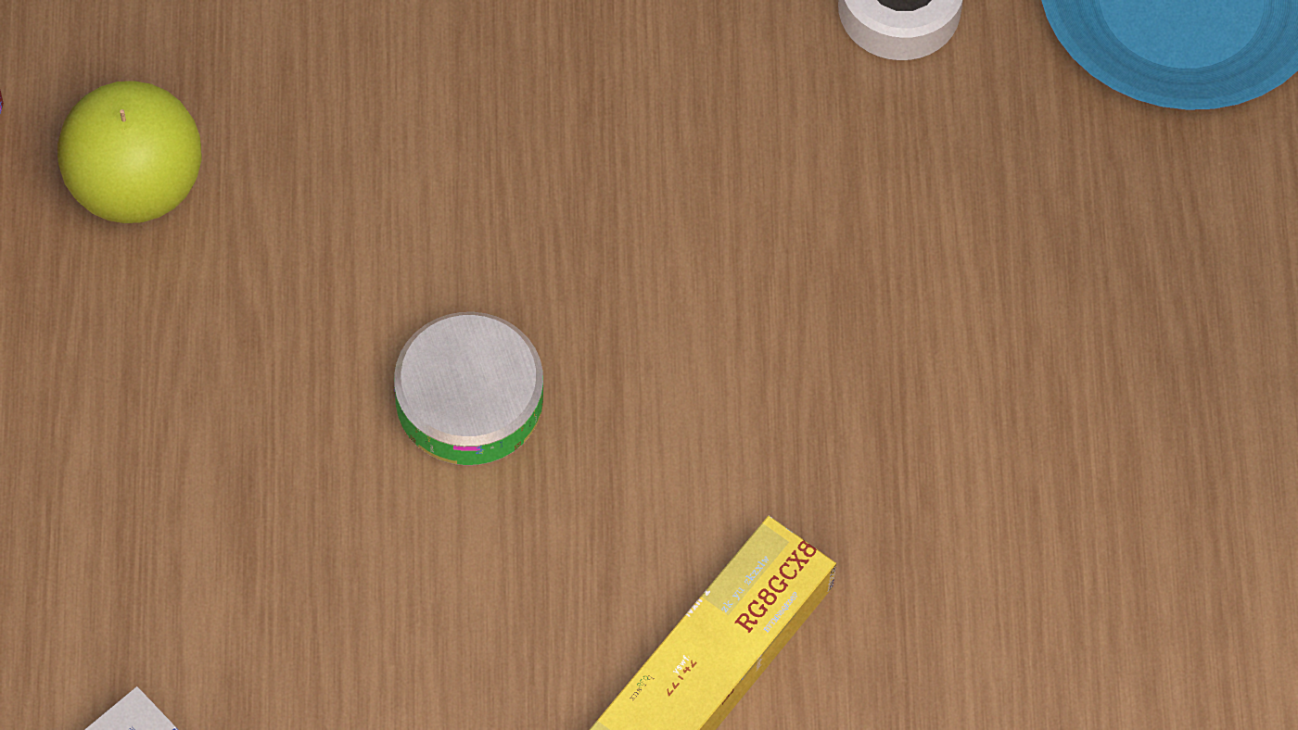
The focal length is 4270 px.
Prompt: What's the camera depth reading for the can near [468, 388]?
Response: 2.43 m

Prompt: How much distance separates the camera from the surface at [1269, 47]?
Response: 2.57 m

Prompt: What is the direct line distance between the surface at [1215, 47] and the can near [468, 388]?
Response: 0.51 m

Prompt: is the surface at [598, 711] further away than 5.8 m from cam
Return a boolean.
Response: False

Prompt: Estimate how far from the lens the surface at [1215, 47] is.
Response: 2.57 m

Prompt: What depth does the camera see the surface at [1106, 69] at?
Response: 2.55 m

